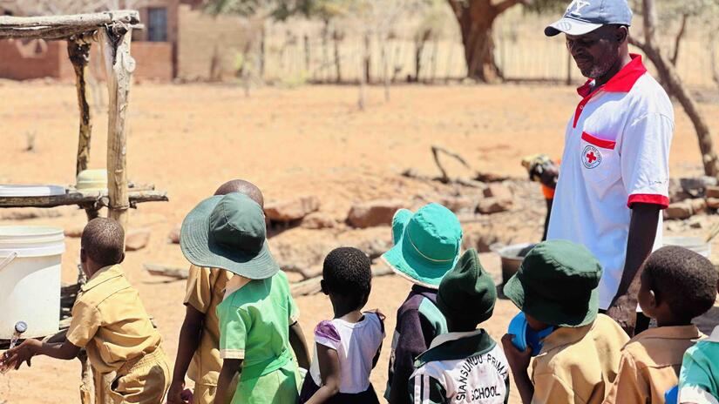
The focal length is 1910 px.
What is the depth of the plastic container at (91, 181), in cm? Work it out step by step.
Edges: (76, 179), (107, 179)
Real span: about 17.7 cm
Span in pixels = 107 - 76 = 31 px
Depth = focal length * real span / span in pixels = 1910 * 17.7 / 31 = 1090.5 cm
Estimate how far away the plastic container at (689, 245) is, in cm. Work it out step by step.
Edges: (663, 237), (711, 250)
Real span: about 32.6 cm
Span in pixels = sqrt((711 - 663)^2 + (250 - 237)^2) = 50 px
Depth = focal length * real span / span in pixels = 1910 * 32.6 / 50 = 1245.3 cm
